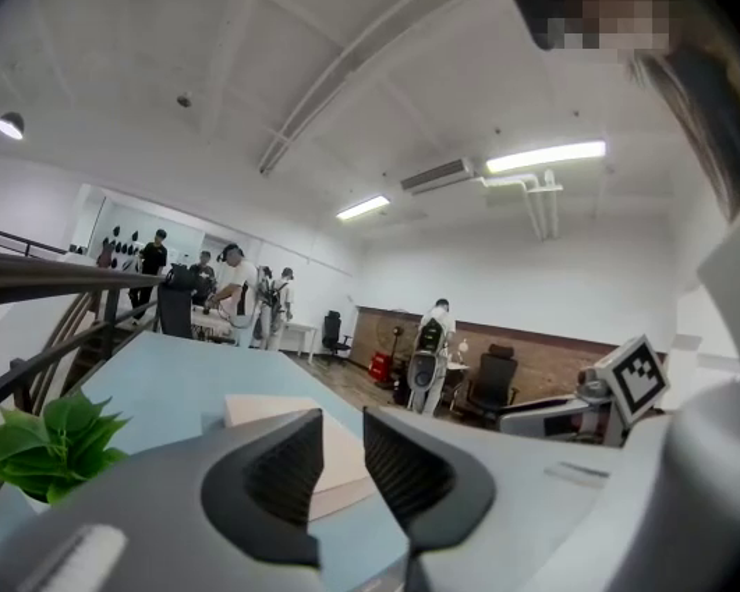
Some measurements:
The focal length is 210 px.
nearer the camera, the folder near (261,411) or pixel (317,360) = folder near (261,411)
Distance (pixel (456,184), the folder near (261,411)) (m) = 2.68
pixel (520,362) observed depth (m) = 2.47
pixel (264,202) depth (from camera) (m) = 3.47
